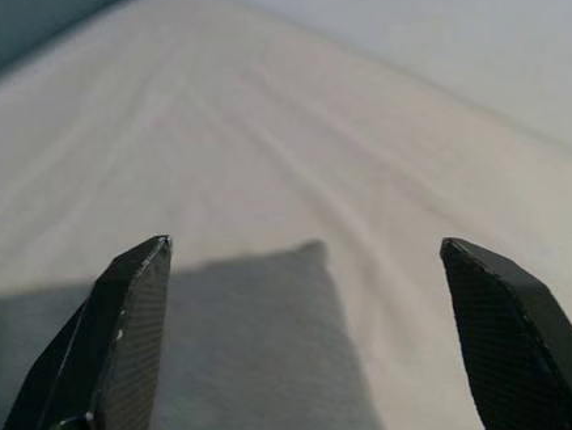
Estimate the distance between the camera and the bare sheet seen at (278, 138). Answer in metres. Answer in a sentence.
I'd estimate 0.610 m.
